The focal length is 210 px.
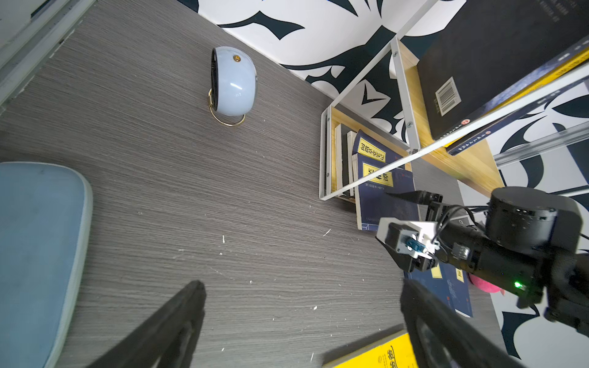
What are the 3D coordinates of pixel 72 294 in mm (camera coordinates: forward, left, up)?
(180, 201, -97)

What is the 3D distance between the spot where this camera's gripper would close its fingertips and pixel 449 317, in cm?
5.7

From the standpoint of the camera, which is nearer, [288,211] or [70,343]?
[70,343]

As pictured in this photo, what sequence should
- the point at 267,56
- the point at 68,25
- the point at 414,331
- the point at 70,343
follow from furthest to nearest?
the point at 267,56
the point at 68,25
the point at 70,343
the point at 414,331

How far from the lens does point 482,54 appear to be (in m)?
0.231

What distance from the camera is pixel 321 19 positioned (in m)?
0.424

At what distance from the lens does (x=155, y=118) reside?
28.8cm

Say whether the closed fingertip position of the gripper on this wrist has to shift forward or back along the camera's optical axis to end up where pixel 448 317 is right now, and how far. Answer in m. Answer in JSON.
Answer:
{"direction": "back", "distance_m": 0.021}

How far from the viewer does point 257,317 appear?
0.906 ft

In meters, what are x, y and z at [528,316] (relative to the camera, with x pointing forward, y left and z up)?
(0.634, -0.698, -0.406)

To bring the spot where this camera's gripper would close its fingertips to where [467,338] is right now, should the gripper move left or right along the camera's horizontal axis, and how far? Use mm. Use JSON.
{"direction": "right", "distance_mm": 53}

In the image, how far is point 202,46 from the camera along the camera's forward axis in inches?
14.59

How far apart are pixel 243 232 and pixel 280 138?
0.181 meters

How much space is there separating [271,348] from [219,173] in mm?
237

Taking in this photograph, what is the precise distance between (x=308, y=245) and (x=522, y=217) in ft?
0.900

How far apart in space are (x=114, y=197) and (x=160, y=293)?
0.116 meters

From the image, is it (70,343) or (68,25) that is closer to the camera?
(70,343)

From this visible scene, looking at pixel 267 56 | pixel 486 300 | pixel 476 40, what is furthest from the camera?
pixel 486 300

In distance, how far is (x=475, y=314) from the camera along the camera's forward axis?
1.885 ft

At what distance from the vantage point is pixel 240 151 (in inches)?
13.59

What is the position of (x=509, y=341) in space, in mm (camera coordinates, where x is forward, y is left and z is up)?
(651, -658, -493)

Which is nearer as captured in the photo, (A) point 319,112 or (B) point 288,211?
(B) point 288,211

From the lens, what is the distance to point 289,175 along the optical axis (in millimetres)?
383

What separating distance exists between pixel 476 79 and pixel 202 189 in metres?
0.364

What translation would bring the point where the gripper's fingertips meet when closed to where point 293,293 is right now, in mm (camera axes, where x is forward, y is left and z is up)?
(220, 12, -116)

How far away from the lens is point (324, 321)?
1.070 feet

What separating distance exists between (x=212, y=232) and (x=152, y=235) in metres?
0.067
